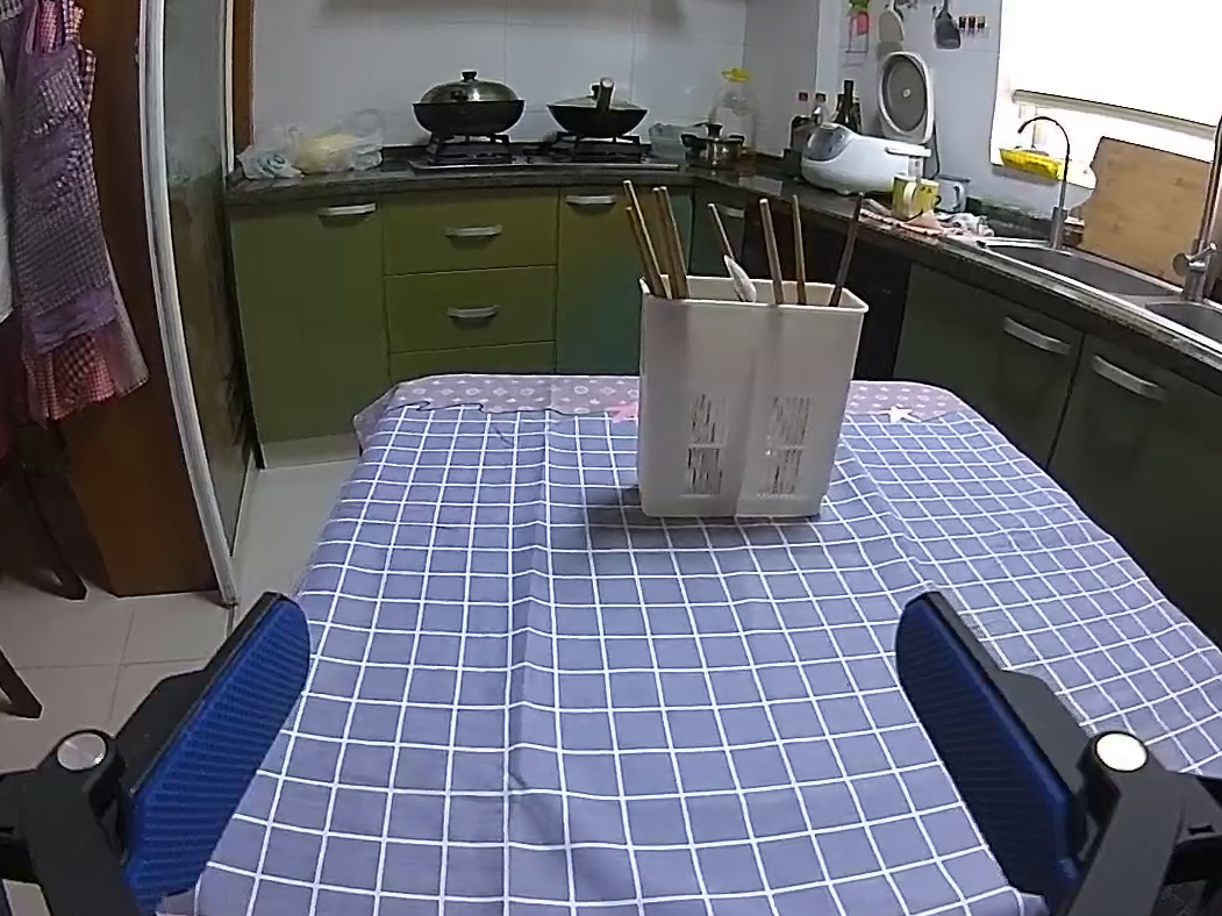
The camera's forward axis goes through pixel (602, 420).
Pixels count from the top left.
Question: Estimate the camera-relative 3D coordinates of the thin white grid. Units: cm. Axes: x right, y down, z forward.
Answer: [3.4, 14.8, 35.0]

